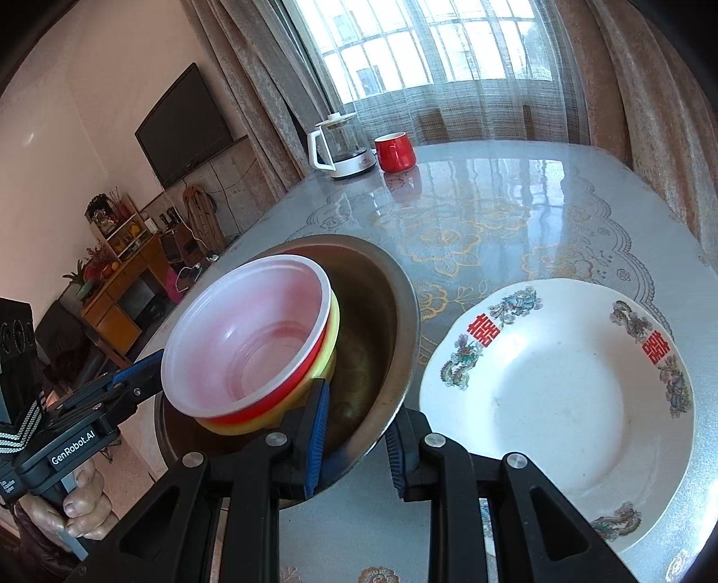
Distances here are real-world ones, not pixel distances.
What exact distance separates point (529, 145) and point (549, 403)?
0.717 metres

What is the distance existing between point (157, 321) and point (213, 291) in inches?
109.63

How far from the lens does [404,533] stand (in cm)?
13.4

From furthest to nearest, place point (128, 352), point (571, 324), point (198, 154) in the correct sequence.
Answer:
point (128, 352) > point (198, 154) > point (571, 324)

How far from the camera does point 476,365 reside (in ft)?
0.542

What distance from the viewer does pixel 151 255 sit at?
2154 mm

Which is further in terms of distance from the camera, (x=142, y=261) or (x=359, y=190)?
(x=142, y=261)

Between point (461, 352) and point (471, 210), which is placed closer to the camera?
point (461, 352)

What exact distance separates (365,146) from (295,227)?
344 millimetres

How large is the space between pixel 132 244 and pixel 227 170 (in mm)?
1698

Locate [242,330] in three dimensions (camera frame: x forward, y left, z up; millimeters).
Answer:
(182, 78, -12)

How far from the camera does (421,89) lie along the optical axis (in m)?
0.789

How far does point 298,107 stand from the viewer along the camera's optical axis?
87.4 centimetres

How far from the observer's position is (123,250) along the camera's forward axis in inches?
82.08

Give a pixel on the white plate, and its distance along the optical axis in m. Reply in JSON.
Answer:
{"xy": [557, 395], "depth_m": 0.142}

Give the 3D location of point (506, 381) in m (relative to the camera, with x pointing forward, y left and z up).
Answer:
(0.163, -0.104, -0.047)

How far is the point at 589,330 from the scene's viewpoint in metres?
0.150

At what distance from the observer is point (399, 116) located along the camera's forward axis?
87.4 cm
